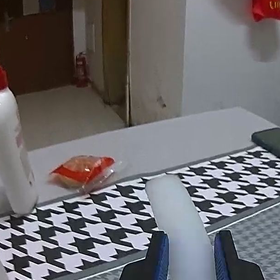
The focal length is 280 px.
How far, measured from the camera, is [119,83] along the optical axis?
2.784 metres

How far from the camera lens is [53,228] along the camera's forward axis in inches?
11.70

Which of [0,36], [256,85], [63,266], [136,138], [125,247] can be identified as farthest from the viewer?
[0,36]

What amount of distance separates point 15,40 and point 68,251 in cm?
365.1

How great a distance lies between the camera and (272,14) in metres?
1.273

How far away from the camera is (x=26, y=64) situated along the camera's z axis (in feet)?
11.264

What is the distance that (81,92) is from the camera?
11.096 ft

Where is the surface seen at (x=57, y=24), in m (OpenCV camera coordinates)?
(-1.110, -1.494, 3.379)

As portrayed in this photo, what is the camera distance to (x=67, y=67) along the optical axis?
366.3 centimetres

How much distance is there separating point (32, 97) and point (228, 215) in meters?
3.538

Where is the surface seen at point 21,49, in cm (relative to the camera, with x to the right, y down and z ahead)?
(-157.5, -118.4, 333.1)

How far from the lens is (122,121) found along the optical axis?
8.265 feet

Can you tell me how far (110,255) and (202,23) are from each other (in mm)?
1258

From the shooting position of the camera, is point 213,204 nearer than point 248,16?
Yes

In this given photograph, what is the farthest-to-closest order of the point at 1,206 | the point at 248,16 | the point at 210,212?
the point at 248,16 → the point at 1,206 → the point at 210,212

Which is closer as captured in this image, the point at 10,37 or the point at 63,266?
the point at 63,266

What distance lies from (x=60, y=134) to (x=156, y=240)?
235.4cm

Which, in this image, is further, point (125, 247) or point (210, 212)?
point (210, 212)

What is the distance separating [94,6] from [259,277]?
127.29 inches

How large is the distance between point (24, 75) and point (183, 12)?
2.843 m

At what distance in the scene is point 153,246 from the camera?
0.344ft

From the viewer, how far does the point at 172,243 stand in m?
0.119

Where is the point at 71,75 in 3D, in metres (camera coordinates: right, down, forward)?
(-0.952, -0.873, 3.728)
